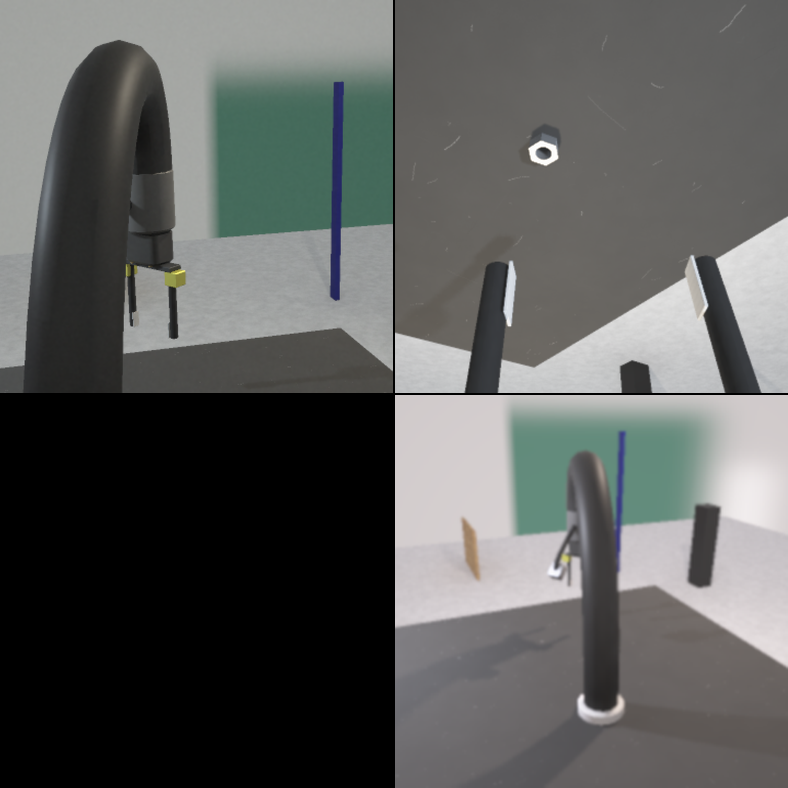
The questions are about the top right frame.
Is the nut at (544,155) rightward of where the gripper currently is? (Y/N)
N
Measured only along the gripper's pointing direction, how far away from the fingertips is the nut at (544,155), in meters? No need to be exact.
I'd say 0.10 meters.
